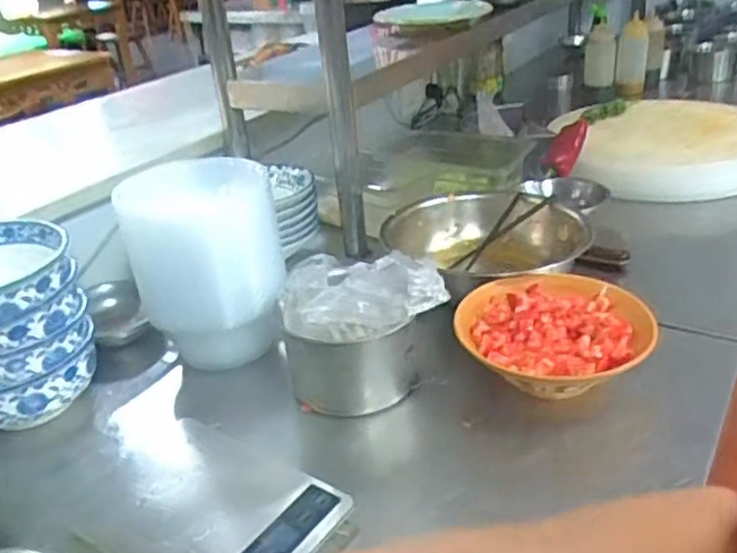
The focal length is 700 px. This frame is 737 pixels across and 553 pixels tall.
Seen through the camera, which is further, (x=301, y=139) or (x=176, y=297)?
(x=301, y=139)

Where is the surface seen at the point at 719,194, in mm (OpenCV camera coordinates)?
(591, -138, 1187)

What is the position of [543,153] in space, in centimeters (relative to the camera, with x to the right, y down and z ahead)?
(29.5, -20.7, 118.6)

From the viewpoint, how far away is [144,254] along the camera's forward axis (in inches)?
31.54

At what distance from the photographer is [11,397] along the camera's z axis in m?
0.72

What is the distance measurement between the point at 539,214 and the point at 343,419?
453 mm

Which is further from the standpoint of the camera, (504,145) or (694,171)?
(504,145)

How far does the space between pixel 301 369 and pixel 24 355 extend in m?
0.28

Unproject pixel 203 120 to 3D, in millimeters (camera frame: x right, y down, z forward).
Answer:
(-308, -290, 1312)

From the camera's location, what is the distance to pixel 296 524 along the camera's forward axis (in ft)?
2.00

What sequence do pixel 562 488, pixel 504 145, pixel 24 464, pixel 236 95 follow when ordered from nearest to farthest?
pixel 562 488
pixel 24 464
pixel 236 95
pixel 504 145

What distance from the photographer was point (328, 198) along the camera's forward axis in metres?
1.16

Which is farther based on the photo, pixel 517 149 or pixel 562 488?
pixel 517 149

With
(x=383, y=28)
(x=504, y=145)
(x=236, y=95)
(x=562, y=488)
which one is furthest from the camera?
(x=383, y=28)

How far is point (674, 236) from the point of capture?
1.26 metres

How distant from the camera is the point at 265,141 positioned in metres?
1.20

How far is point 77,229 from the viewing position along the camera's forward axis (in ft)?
3.31

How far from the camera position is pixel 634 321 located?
75.5 centimetres

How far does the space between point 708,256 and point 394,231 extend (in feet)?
2.19

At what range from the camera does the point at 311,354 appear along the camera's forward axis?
728 millimetres

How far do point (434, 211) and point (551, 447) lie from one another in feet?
1.47

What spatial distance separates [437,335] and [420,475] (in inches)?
6.18

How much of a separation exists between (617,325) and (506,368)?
13.8 centimetres
